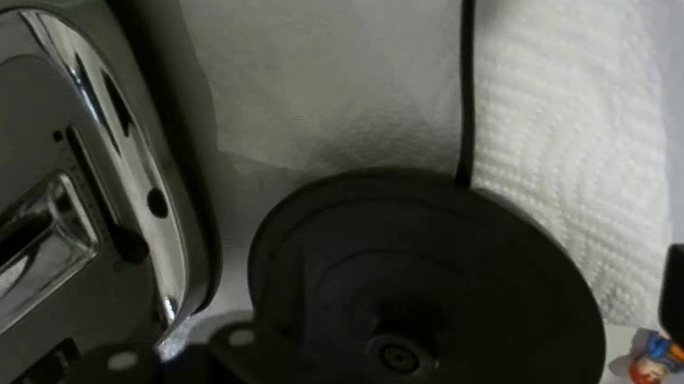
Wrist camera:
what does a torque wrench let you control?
How tightly a fastener is turned
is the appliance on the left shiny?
Yes, it has a shiny metal finish.
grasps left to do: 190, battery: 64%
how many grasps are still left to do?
190 grasps
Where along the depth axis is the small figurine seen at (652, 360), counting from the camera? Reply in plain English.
Looks like 9.6 inches.
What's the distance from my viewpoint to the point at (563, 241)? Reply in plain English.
Its depth is about 9.1 inches.
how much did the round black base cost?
Can't tell from a photo.
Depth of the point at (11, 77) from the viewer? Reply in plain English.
7.8 inches, roughly.
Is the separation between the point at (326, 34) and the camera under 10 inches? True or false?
True
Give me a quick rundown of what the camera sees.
A round black base with a black cord sits on a light surface, with white paper towel behind it. A shiny metal appliance with a slider slot is on the left, and a small colorful figurine is at the lower right. Dark gripper parts show along the bottom edge.
